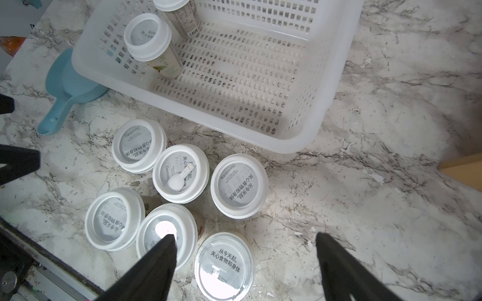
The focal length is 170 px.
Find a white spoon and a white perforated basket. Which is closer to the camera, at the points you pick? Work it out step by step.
White spoon: pixel (176, 181), depth ≈ 21.3 cm
White perforated basket: pixel (263, 59), depth ≈ 31.4 cm
Compare the depths: 21.3 < 31.4
Closer to the camera: white spoon
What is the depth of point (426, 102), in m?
0.266
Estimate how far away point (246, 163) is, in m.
0.201
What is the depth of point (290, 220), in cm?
25.3
